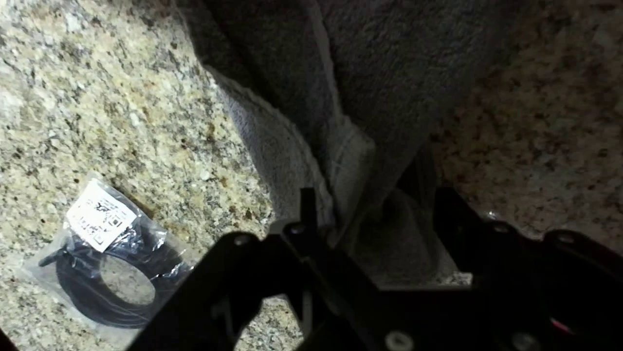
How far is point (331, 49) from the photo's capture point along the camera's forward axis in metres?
0.20

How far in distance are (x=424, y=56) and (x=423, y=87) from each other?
16 millimetres

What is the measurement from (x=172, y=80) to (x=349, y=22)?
16.8 centimetres

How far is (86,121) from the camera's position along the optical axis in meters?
0.32

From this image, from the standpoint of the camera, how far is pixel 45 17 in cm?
28.9

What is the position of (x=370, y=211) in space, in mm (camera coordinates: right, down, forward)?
(35, 22, 219)

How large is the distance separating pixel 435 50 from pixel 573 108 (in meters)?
0.14

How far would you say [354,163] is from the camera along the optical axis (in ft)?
0.54

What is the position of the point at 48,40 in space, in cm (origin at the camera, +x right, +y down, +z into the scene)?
(-22.0, -11.3, 29.6)

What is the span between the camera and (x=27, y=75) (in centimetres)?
31.2

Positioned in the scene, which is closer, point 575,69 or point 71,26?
point 575,69

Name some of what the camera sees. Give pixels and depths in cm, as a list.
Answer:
- grey towel (398,59): 18.8 cm
- plastic-bagged black coil (107,263): 34.4 cm

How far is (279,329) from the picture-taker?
1.313ft

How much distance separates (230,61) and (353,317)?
19.1 centimetres

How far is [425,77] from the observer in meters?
0.19

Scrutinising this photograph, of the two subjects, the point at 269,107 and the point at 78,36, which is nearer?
the point at 269,107

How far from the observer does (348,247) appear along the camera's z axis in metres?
0.20

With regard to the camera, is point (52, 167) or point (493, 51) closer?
point (493, 51)
